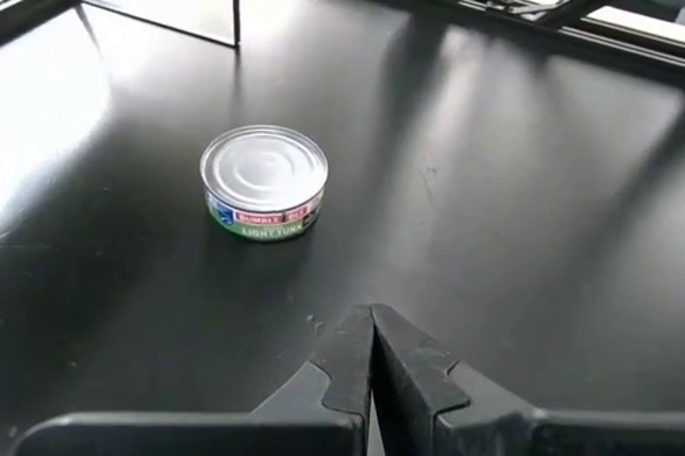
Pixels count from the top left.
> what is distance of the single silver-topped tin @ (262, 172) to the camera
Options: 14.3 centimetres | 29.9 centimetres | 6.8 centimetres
29.9 centimetres
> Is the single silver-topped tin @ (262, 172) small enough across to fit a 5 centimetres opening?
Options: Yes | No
No
